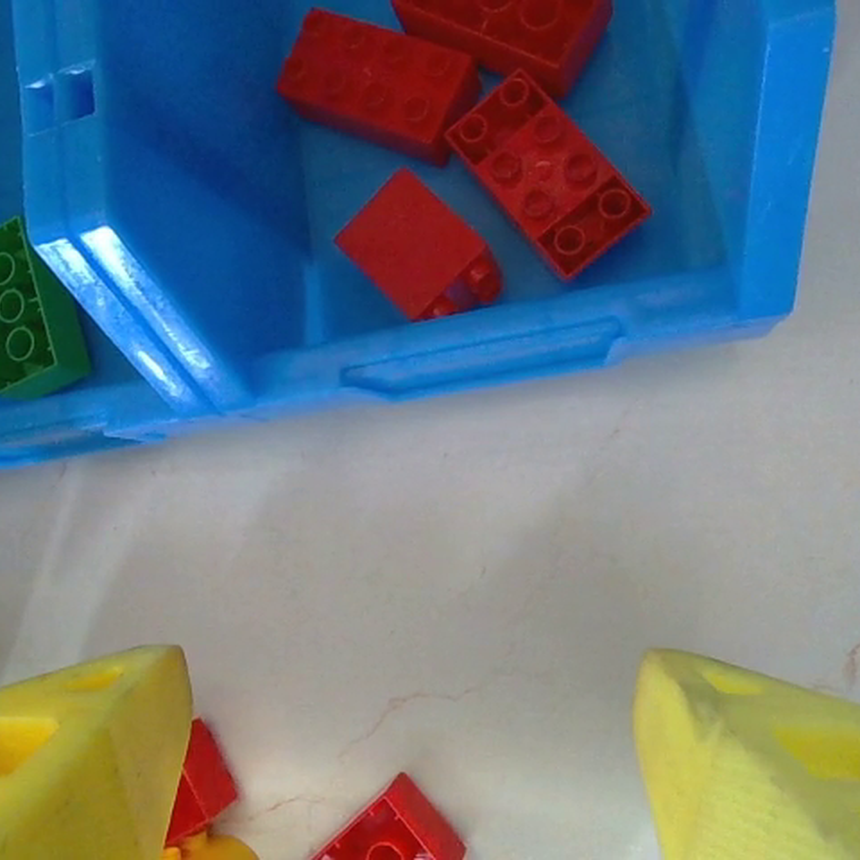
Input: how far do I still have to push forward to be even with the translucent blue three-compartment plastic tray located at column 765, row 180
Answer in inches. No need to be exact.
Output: About 3 inches, forward only.
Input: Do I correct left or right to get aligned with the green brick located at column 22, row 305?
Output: Left.
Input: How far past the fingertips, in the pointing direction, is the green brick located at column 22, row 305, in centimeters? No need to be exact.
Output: I'd say 19 centimeters.
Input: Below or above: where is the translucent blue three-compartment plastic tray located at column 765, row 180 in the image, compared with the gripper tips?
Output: The translucent blue three-compartment plastic tray located at column 765, row 180 appears above the gripper tips in the image.
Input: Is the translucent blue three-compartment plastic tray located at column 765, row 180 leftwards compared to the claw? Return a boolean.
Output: False
